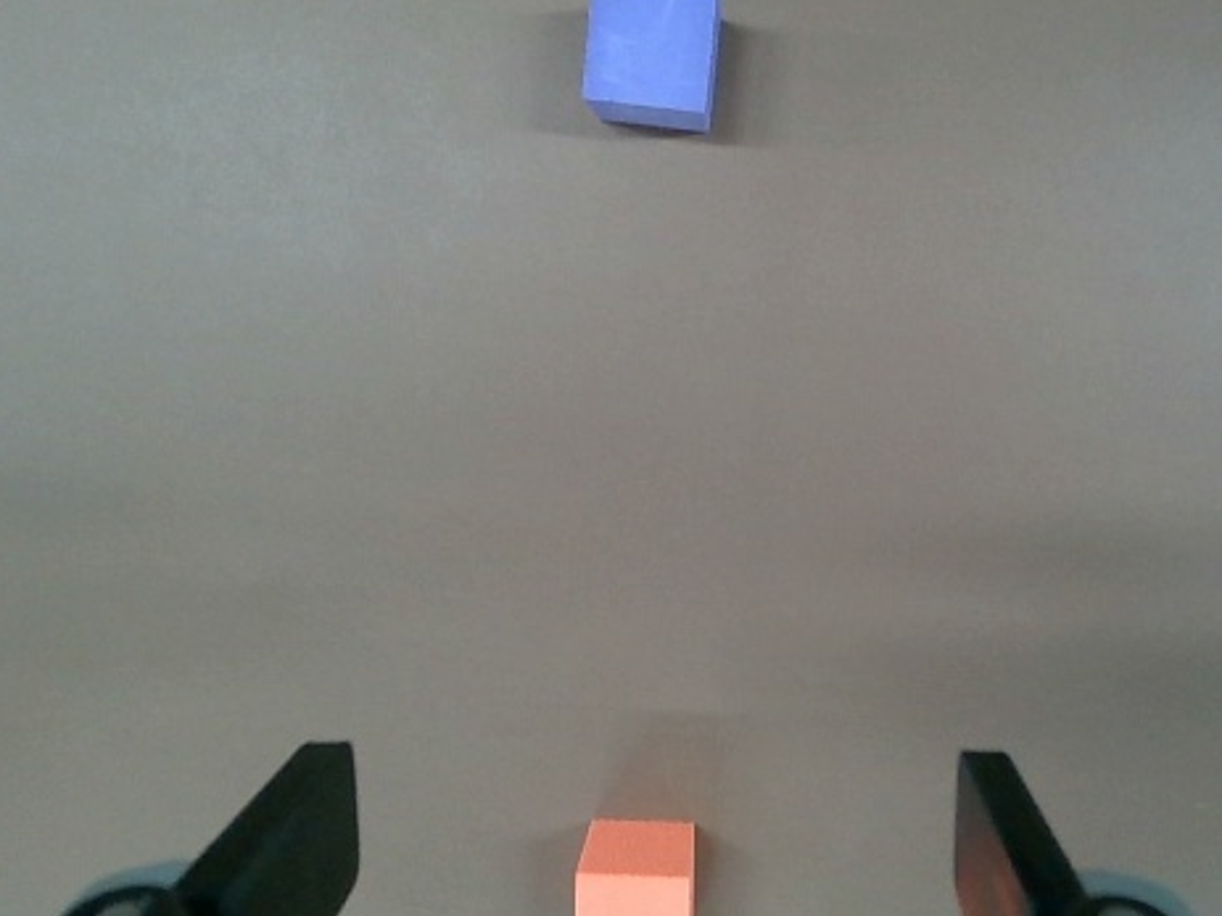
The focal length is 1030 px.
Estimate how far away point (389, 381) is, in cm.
55.5
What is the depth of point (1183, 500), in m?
0.562
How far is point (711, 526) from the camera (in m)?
0.563
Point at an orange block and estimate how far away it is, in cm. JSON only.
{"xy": [634, 906], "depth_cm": 53.2}
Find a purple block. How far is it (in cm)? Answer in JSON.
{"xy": [650, 51], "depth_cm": 48.2}
